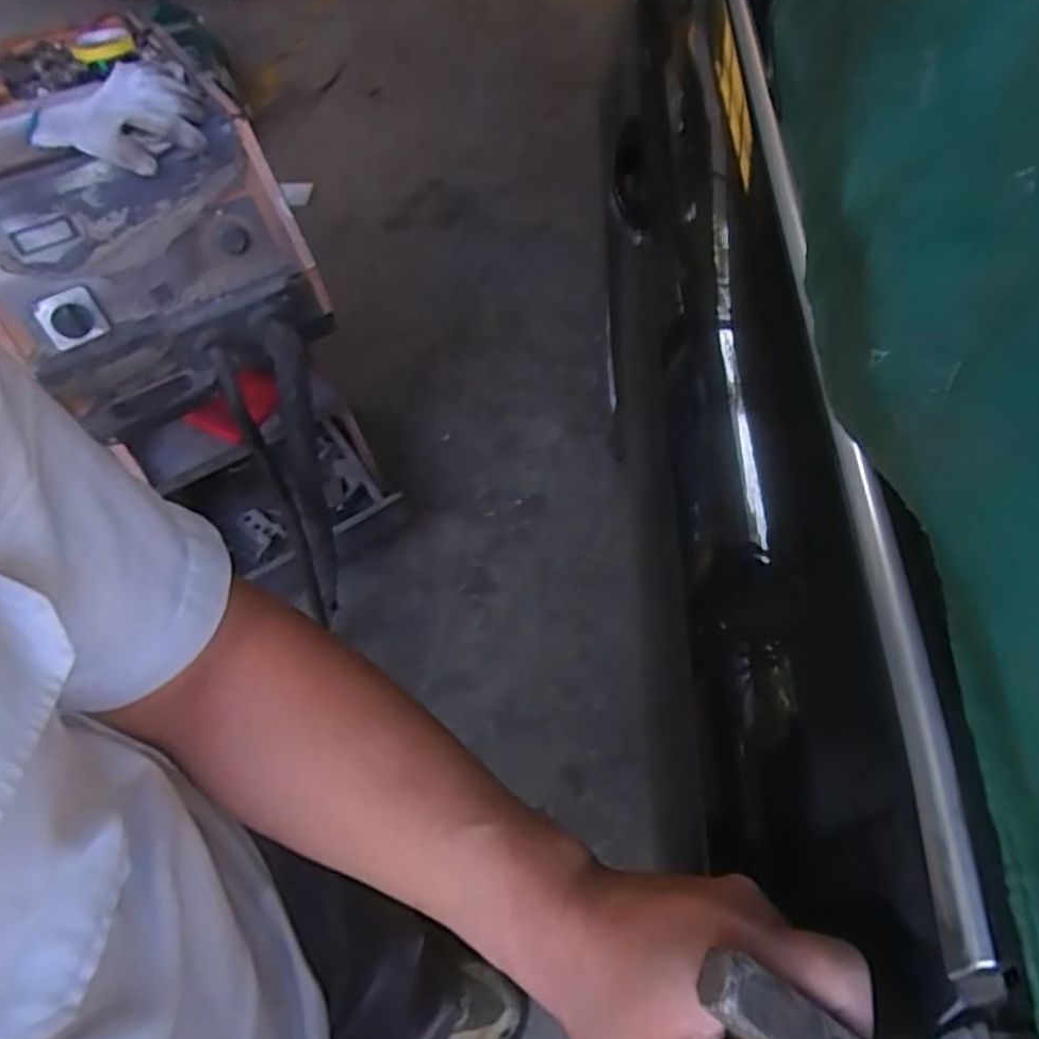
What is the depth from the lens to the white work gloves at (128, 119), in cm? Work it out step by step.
Opposite edges: (40, 107), (201, 149)
Physical span across the line of sight ≈ 19.7 cm
Span in the image = √((201 - 40)² + (149 - 107)²) = 166 px
Focal length ≈ 750 px
Depth = focal length · physical span / span in the image = 750 · 19.7 / 166 = 89.0 cm
